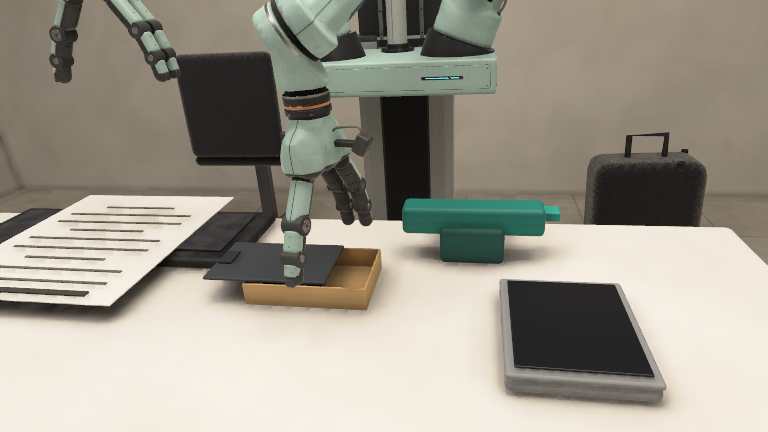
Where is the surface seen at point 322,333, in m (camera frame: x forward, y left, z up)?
(0.672, 0.080, -0.153)

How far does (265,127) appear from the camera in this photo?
2.115m

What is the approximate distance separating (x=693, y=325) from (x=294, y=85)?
57.4 cm

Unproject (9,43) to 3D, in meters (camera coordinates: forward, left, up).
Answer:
(3.182, 2.315, 1.066)

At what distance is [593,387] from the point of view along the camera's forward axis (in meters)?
0.535

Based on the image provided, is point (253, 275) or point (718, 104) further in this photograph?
point (718, 104)

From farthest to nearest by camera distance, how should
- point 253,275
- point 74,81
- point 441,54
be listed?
point 74,81 → point 441,54 → point 253,275

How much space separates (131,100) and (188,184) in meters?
0.612

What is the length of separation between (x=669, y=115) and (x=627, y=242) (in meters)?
2.221

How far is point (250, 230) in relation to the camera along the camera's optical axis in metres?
0.933

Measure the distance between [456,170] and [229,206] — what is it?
1.375 meters

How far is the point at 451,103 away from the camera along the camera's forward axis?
151.0 cm

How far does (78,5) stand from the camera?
2.521ft

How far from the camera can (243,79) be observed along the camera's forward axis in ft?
6.718

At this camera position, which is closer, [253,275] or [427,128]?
[253,275]

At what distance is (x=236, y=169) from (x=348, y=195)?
265.4cm

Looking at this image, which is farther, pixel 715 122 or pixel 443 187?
pixel 715 122

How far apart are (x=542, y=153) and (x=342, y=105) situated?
3.841 ft

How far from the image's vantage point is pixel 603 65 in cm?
265.6

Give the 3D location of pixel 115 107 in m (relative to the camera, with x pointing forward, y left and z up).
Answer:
(3.237, 1.688, 0.682)

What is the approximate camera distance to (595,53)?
103.90 inches

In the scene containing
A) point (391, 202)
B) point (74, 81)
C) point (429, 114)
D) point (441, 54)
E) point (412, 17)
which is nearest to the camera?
point (441, 54)

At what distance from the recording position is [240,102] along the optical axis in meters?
2.090
